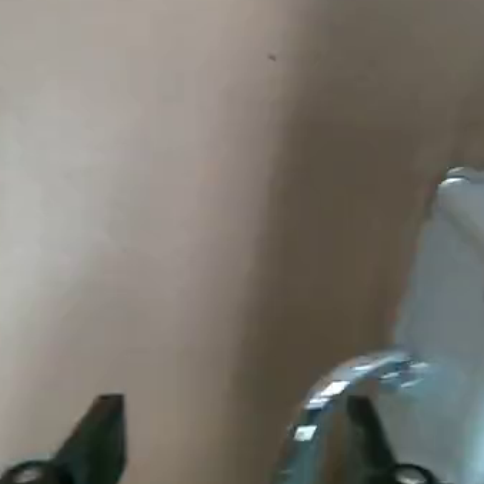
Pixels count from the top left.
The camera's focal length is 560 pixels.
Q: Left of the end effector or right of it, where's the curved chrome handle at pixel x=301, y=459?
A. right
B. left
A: A. right
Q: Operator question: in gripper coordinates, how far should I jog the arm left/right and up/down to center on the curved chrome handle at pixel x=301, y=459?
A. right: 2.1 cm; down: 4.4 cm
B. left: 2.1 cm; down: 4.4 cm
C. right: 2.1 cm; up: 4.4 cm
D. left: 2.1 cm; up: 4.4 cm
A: A. right: 2.1 cm; down: 4.4 cm
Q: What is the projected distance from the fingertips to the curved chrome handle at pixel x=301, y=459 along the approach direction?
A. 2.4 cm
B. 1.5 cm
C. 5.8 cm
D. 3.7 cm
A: C. 5.8 cm
